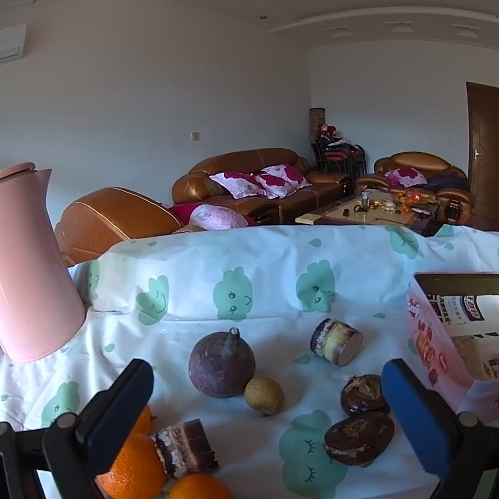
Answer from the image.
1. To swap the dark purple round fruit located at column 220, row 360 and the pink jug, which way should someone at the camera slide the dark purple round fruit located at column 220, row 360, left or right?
left
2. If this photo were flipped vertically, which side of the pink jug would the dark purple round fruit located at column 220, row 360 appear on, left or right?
right
